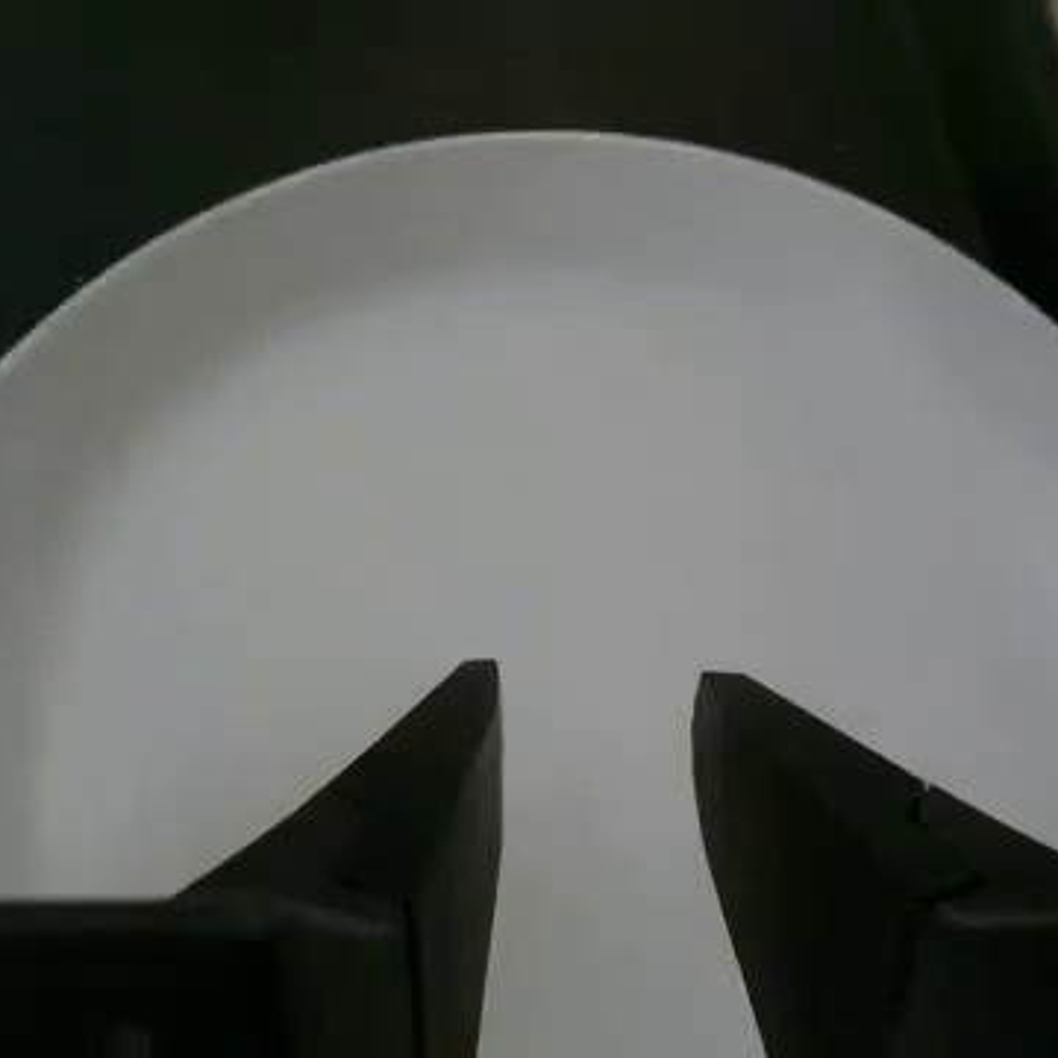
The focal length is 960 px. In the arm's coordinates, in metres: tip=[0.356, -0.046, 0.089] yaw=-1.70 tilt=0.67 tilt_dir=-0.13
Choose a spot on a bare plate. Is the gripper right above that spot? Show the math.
Bare plate: at (565, 504)
Going straight down, the gripper lands at: (564, 769)
Offset right in the image ~ 0.001 m
Offset up in the image ~ 0.056 m
Image right, in the arm's axes = (cos(yaw), sin(yaw)) = (cos(-1.70), sin(-1.70)) = (-0.129, -0.992)
Image up, in the arm's axes = (-sin(yaw), cos(yaw)) = (0.992, -0.129)
Move = offset right * image right + offset up * image up = 0.001 * (-0.129, -0.992) + 0.056 * (0.992, -0.129) = (0.055, -0.008) m
Target = tip + move = (0.356, -0.046) + (0.055, -0.008) = (0.411, -0.054) m
Distance to move = sqrt(0.055**2 + (-0.008)**2) = 0.056 m
Lined up (within 0.02 m)? 0.056 >= 0.02, so no
